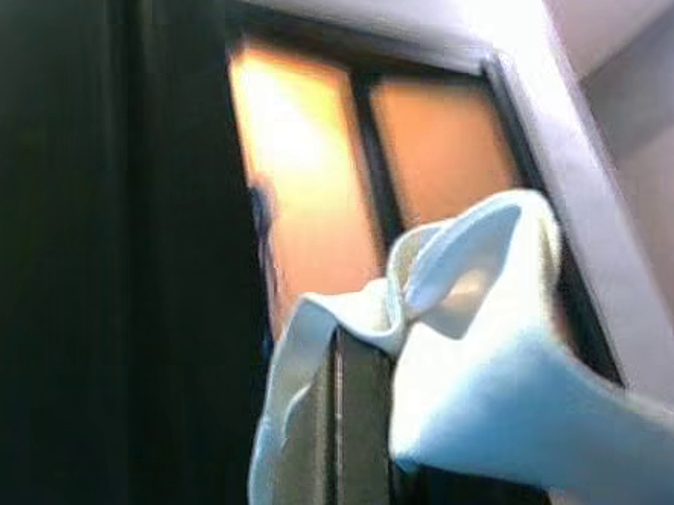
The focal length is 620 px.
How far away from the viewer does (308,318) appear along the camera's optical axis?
0.090 m

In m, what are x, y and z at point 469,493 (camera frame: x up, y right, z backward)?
(-0.026, 0.015, -0.068)

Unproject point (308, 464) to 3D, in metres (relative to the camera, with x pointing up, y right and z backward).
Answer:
(-0.024, -0.003, -0.071)

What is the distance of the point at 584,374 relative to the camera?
0.063 metres

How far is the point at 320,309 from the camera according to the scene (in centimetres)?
8.8

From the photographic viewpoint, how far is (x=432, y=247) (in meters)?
0.084

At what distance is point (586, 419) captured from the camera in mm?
64

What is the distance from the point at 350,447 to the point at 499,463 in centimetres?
1.7

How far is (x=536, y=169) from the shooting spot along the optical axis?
1420 mm

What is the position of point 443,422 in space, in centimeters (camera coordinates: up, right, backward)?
(-1.9, 1.2, -6.8)

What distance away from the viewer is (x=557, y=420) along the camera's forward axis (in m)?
0.064

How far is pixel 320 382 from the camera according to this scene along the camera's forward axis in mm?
79

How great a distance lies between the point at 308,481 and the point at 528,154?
4.598ft

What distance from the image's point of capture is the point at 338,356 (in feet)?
0.264
